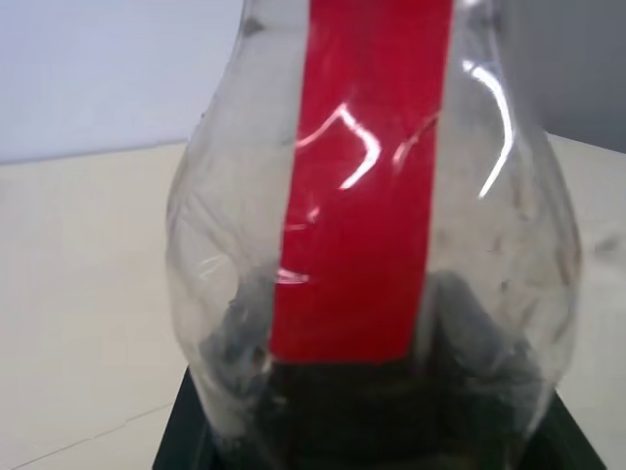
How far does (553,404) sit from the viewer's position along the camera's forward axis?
0.218 ft

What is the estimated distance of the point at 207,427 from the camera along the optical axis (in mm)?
65

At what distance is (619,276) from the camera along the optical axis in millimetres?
267

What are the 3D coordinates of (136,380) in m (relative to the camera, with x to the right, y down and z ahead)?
(-0.088, 0.072, 0.191)

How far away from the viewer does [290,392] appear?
0.245 ft

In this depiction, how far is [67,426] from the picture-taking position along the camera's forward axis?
0.169m

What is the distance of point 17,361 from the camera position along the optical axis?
0.651ft

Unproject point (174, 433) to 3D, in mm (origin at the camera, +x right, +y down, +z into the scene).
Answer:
(-22, 32, 62)

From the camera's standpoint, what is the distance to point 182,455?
2.32 inches

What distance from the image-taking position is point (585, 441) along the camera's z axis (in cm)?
6.1

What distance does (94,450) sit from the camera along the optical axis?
160mm
